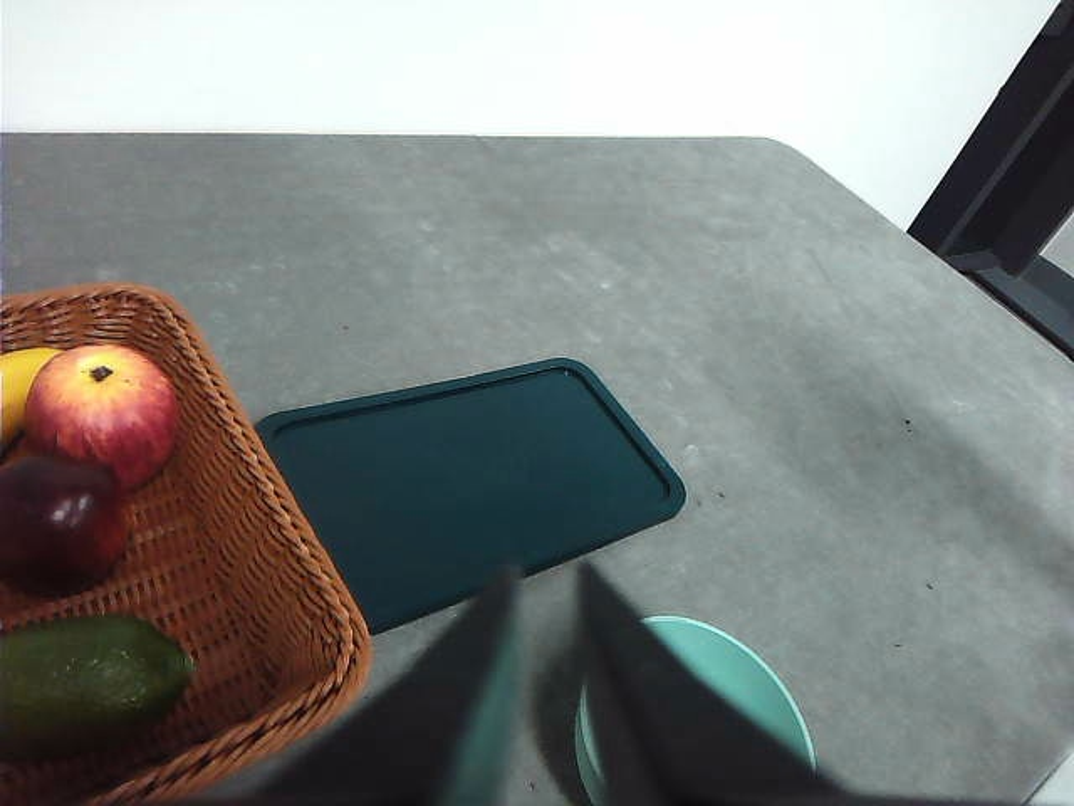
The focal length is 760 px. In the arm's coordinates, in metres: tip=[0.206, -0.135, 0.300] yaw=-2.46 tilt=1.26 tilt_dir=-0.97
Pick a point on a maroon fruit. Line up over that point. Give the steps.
Maroon fruit: pixel (59, 521)
Where the gripper would land: below the image
Error right in the image ≈ -0.171 m
Error up in the image ≈ 0.150 m
Image right, in the arm's axes = (cos(yaw), sin(yaw)) = (cos(-2.46), sin(-2.46)) = (-0.777, -0.630)
Image up, in the arm's axes = (-sin(yaw), cos(yaw)) = (0.630, -0.777)
Move = error right * image right + error up * image up = -0.171 * (-0.777, -0.630) + 0.150 * (0.630, -0.777) = (0.227, -0.009) m
New position = tip + move = (0.206, -0.135) + (0.227, -0.009) = (0.433, -0.144) m
Distance to move = sqrt(0.227^2 + (-0.009)^2) = 0.227 m
Already lined up (within 0.02 m)? 0.227 >= 0.02, so no
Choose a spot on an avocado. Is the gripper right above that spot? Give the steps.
Avocado: pixel (86, 675)
Where the gripper would land: below the image
Error right in the image ≈ -0.133 m
Error up in the image ≈ 0.086 m
Image right, in the arm's axes = (cos(yaw), sin(yaw)) = (cos(-2.46), sin(-2.46)) = (-0.777, -0.630)
Image up, in the arm's axes = (-sin(yaw), cos(yaw)) = (0.630, -0.777)
Move = error right * image right + error up * image up = -0.133 * (-0.777, -0.630) + 0.086 * (0.630, -0.777) = (0.158, 0.017) m
New position = tip + move = (0.206, -0.135) + (0.158, 0.017) = (0.364, -0.118) m
Distance to move = sqrt(0.158^2 + 0.017^2) = 0.159 m
Lined up (within 0.02 m)? 0.159 >= 0.02, so no
